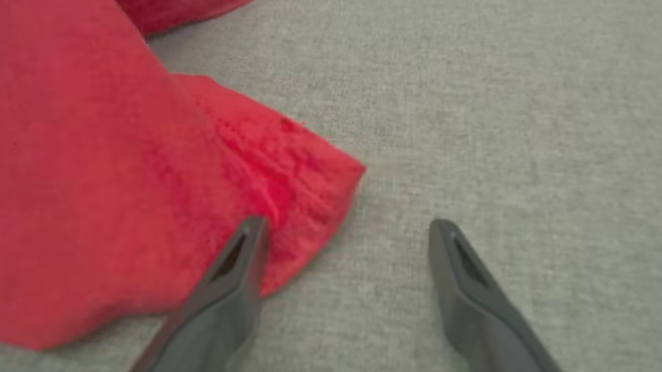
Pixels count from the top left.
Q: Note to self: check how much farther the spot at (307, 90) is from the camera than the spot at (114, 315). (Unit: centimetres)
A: It's 4.6 cm farther away.
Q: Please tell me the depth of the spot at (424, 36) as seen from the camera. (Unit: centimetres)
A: I'd estimate 16.0 cm.
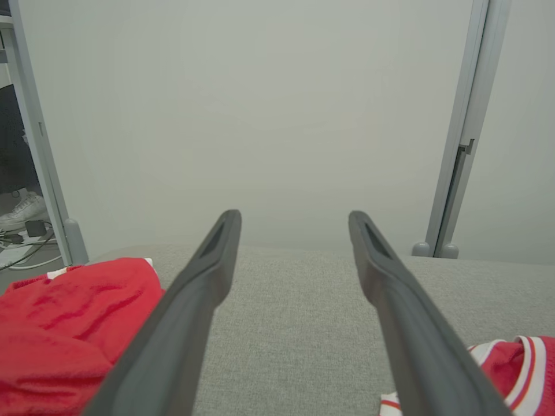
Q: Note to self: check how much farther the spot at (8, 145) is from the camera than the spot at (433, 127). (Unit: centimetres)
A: It's 64.0 cm farther away.
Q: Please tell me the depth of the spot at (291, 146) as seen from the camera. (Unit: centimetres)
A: I'd estimate 64.6 cm.
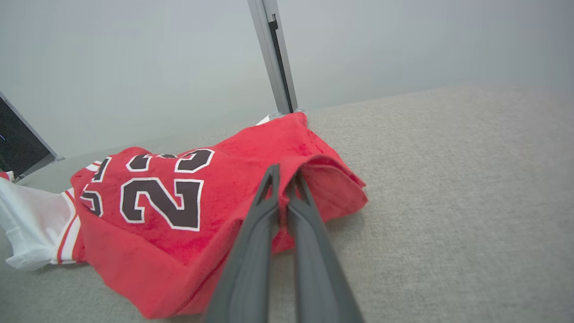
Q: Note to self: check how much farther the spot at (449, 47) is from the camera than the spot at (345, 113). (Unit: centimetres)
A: It's 19.5 cm farther away.
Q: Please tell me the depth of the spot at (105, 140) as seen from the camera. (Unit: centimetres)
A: I'd estimate 81.0 cm.
